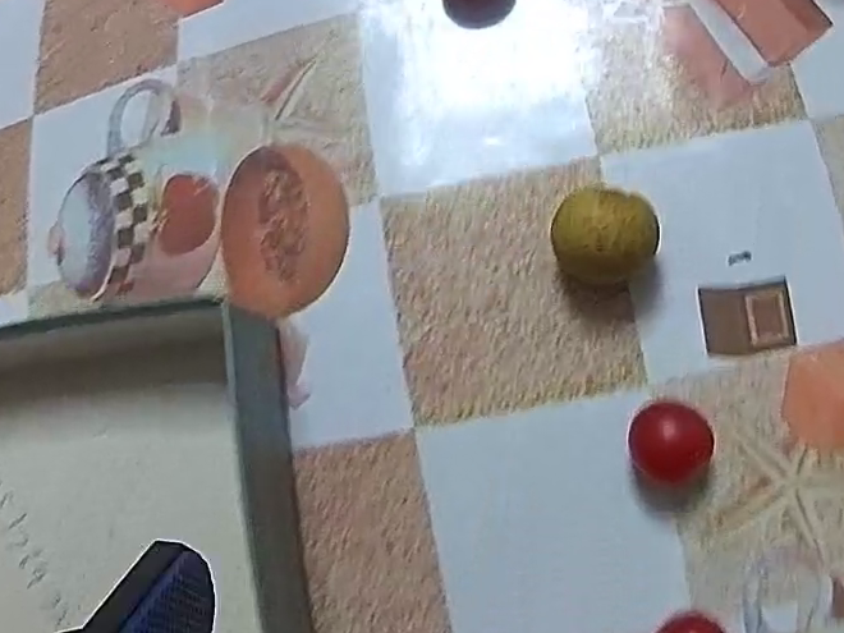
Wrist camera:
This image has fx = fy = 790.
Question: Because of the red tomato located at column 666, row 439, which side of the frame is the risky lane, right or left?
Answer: right

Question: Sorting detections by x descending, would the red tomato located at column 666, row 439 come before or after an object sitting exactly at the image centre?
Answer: before

